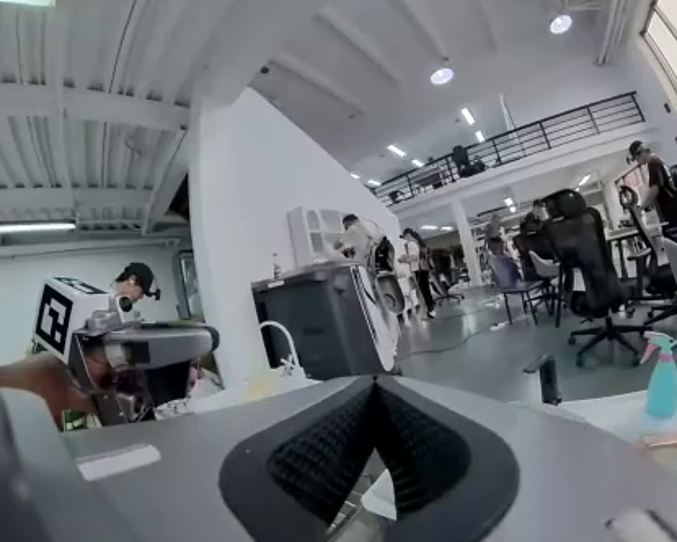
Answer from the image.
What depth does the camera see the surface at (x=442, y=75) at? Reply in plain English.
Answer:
It's 412 cm away.
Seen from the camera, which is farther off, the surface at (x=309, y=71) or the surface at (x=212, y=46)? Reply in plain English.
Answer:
The more distant is the surface at (x=309, y=71).
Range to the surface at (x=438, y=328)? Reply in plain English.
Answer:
Depth: 318 cm.
